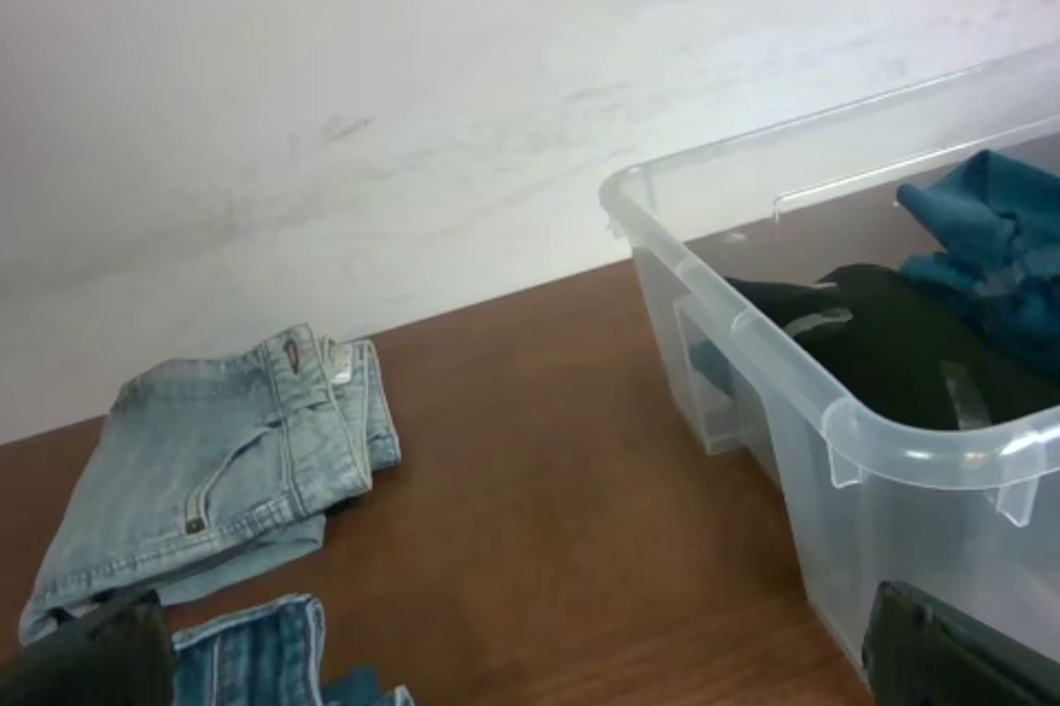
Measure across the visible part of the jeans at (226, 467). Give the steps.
Physical span ≈ 19.6 cm
Edges: (66, 512), (391, 422)
Span in the image = √((391 - 66)² + (512 - 422)²) = 337 px
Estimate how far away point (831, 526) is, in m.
0.233
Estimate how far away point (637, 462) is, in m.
0.395
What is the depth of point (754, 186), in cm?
39.2
